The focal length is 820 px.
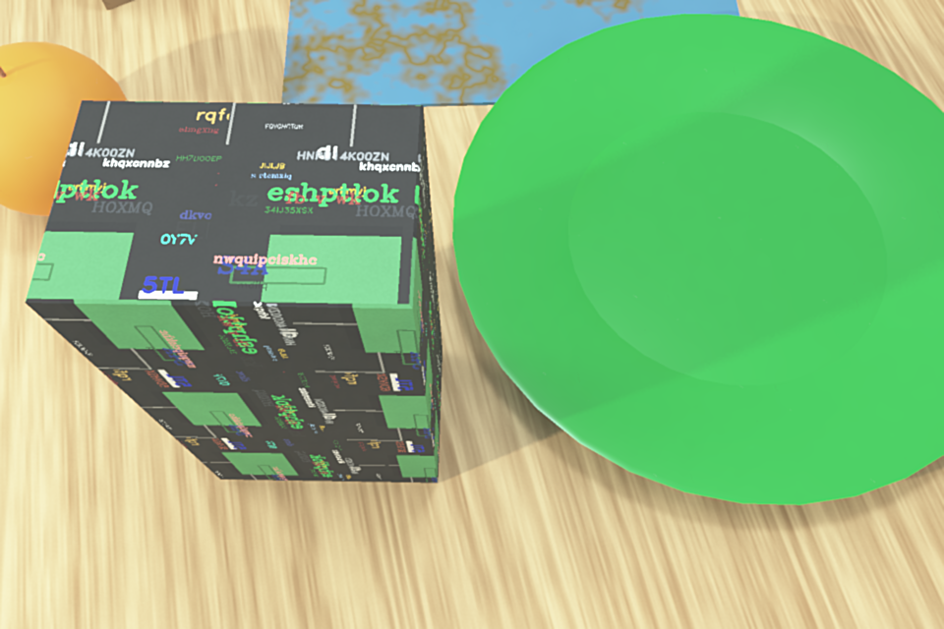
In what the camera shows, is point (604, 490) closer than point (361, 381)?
No

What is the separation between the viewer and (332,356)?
226 millimetres

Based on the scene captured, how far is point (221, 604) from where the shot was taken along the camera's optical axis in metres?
0.332

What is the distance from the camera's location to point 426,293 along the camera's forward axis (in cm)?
25.0

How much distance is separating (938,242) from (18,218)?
0.451 m

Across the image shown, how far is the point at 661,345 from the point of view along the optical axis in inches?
14.75

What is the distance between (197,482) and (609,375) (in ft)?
0.607

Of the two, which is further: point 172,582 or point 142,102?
point 172,582

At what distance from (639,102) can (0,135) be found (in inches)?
11.92

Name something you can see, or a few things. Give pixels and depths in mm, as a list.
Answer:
- plate (716, 256): 395 mm

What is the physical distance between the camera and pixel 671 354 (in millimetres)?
373

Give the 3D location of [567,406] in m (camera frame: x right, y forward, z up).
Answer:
(0.041, 0.350, -0.039)

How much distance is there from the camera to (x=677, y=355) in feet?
1.223

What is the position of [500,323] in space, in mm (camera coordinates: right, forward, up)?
(13, 366, -4)

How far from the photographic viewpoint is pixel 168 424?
0.284 metres

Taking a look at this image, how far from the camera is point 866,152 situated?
1.366 ft

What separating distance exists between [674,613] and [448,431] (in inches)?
4.70

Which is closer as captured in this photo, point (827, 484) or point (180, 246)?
point (180, 246)
